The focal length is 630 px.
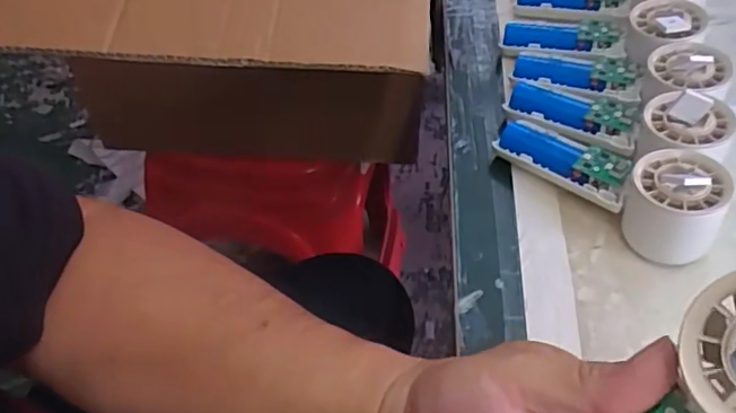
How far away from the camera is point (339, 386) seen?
0.297 metres

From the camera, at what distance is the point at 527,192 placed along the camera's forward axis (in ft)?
1.459

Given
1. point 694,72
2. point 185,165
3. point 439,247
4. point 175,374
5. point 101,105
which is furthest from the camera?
point 439,247

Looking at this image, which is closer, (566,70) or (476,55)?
(566,70)

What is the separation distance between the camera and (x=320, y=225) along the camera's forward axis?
0.852m

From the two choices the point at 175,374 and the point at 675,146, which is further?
the point at 675,146

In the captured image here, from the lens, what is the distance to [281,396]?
300mm

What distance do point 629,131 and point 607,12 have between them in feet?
0.479

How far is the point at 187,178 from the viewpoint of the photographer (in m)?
0.809

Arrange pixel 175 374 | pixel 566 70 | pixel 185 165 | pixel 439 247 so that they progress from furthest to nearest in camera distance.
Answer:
pixel 439 247, pixel 185 165, pixel 566 70, pixel 175 374

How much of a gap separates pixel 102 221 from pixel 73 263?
0.106 feet

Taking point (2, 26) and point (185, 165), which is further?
point (185, 165)

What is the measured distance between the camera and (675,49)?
460 millimetres

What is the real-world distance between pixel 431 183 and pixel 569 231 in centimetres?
98.4

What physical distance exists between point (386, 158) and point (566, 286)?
36.3 centimetres

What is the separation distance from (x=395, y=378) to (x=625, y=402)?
0.107 metres

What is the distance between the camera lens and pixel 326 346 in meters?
0.313

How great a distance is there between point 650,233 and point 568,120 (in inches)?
4.09

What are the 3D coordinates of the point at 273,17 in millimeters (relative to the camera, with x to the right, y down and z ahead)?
(-85, -172, 579)

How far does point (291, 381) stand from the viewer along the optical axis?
300mm

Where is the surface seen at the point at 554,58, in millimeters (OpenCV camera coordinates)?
(152, -121, 515)

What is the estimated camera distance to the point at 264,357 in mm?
309

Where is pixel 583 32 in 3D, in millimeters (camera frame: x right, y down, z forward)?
(176, -142, 515)
